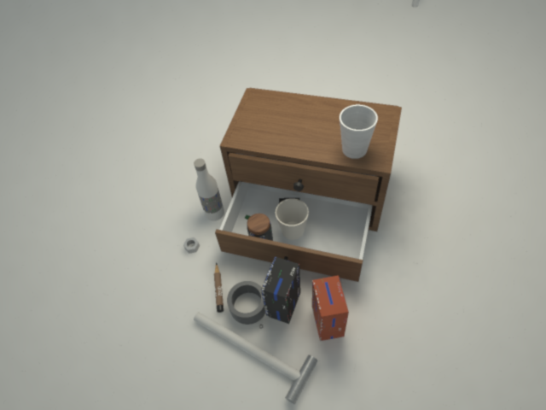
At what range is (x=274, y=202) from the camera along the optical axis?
1313 millimetres

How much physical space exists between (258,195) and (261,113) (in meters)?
0.260

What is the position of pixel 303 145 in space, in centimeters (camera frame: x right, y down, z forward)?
(7.7, -15.1, 111.6)

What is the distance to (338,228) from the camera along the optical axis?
49.03 inches

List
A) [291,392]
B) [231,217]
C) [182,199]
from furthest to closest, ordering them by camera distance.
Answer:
[182,199] > [231,217] > [291,392]

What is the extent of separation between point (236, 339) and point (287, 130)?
0.546 metres

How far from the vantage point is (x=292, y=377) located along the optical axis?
3.338 ft

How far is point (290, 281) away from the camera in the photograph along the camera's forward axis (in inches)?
39.55

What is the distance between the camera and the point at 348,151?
106.3 cm

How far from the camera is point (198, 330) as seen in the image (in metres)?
1.117

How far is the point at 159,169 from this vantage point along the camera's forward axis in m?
1.449

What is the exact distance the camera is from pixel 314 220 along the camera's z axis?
1.266 m

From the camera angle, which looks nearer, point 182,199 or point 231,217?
point 231,217

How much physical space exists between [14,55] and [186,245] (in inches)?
53.36

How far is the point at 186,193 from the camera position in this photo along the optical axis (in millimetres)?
1382

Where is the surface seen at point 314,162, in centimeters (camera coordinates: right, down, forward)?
(10.2, -10.5, 108.8)

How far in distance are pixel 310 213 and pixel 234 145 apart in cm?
31.4

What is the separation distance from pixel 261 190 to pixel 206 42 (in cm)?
85.6

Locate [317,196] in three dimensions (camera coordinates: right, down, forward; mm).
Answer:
(132, -24, 1297)

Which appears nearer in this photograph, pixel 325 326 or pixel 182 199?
pixel 325 326

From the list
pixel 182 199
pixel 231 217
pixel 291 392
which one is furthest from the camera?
pixel 182 199

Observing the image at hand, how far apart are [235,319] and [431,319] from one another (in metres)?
0.487
